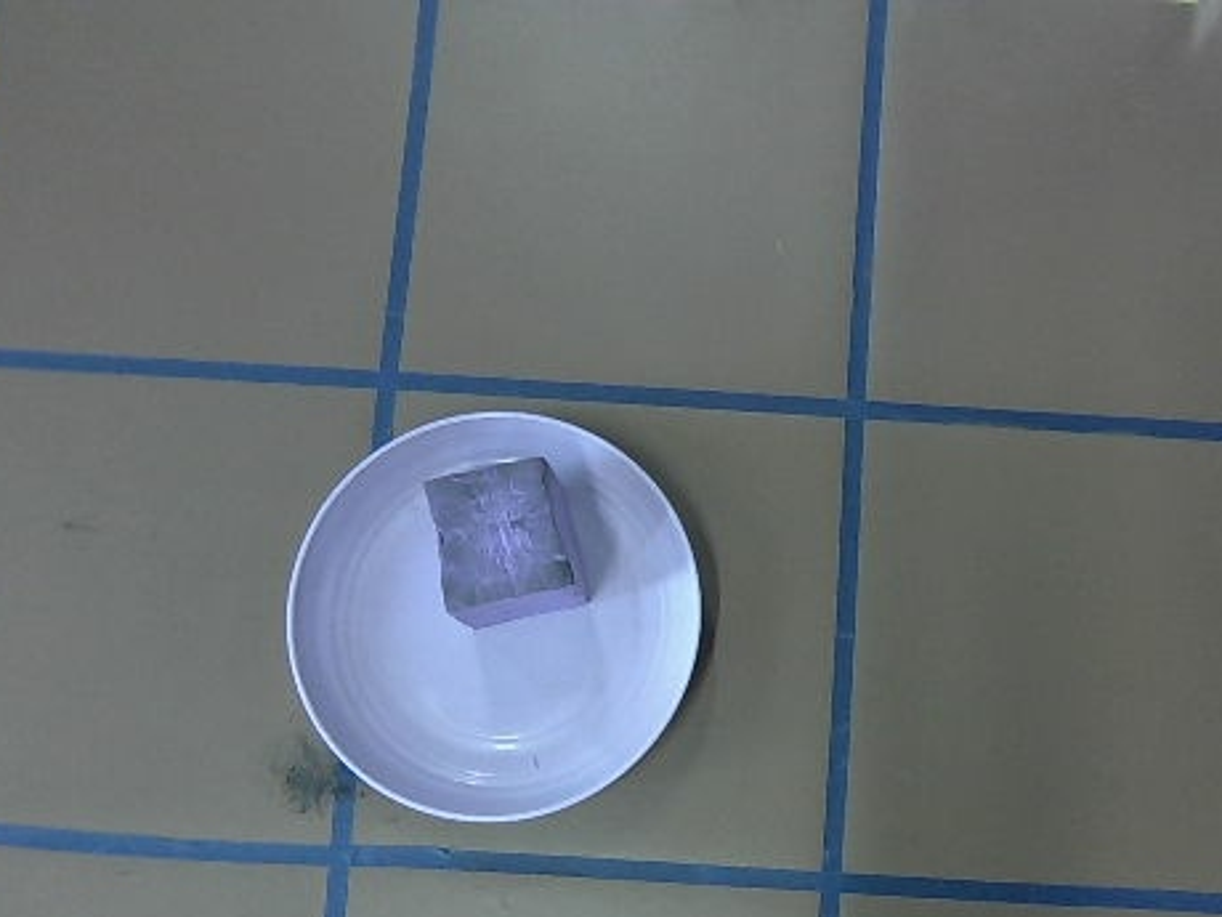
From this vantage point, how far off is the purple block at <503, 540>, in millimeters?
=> That's 552mm.
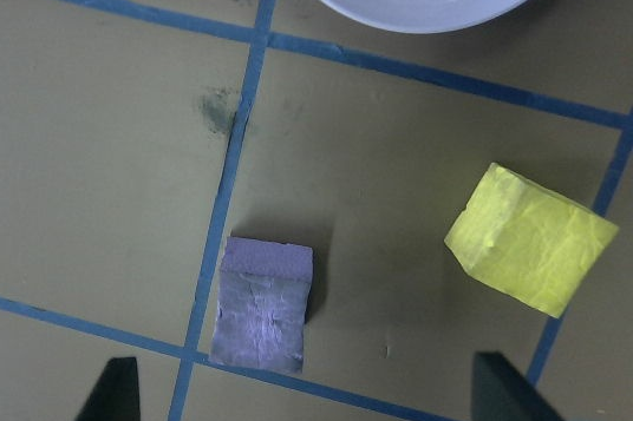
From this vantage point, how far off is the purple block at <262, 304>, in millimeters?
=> That's 330mm.
